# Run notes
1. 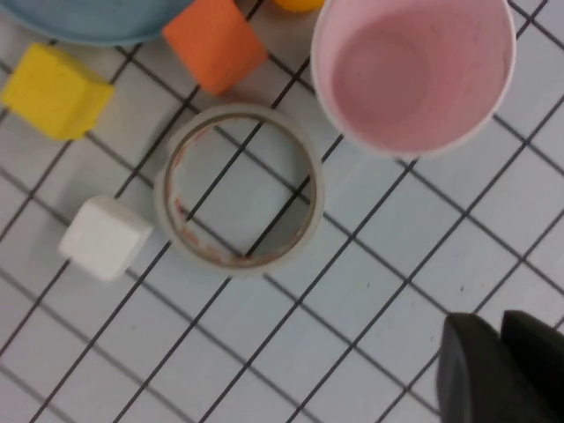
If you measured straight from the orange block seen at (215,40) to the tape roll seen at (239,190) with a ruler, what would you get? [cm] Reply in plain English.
Straight-line distance, the orange block seen at (215,40) to the tape roll seen at (239,190): 8.3 cm.
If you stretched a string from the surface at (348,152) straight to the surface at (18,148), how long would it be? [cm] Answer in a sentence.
In the real scene, the surface at (348,152) and the surface at (18,148) are separated by 19.3 cm, point to point.
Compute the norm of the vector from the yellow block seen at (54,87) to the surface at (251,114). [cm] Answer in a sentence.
Measured in 3D, the distance from the yellow block seen at (54,87) to the surface at (251,114) is 10.3 cm.
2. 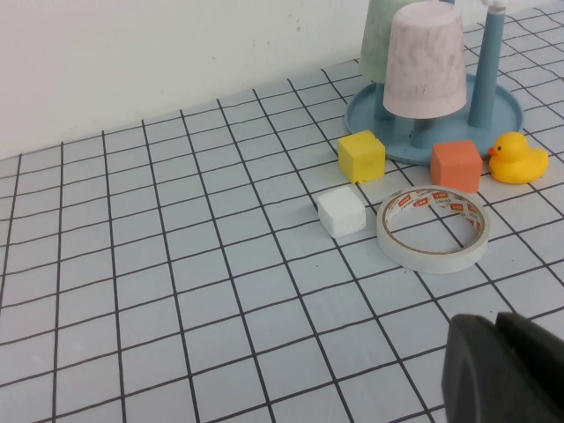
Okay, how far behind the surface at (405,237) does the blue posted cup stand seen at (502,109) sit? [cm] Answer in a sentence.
The distance from the camera to the blue posted cup stand seen at (502,109) minus the distance to the surface at (405,237) comes out to 13.6 cm.
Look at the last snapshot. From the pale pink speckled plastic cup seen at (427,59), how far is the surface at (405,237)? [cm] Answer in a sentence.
The distance separating the pale pink speckled plastic cup seen at (427,59) and the surface at (405,237) is roughly 15.5 cm.
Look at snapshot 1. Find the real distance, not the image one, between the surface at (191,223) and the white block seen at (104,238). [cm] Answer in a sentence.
Measured point to point, the surface at (191,223) and the white block seen at (104,238) are 4.9 cm apart.
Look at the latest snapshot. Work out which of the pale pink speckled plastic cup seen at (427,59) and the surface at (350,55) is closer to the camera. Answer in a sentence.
Of the pale pink speckled plastic cup seen at (427,59) and the surface at (350,55), the lower depth value goes to the pale pink speckled plastic cup seen at (427,59).
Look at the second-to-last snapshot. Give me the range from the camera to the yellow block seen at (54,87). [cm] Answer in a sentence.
Relative to the camera, the yellow block seen at (54,87) sits at a depth of 28.1 cm.
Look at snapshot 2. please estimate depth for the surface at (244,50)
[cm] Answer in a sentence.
In camera coordinates, the surface at (244,50) has a depth of 64.5 cm.
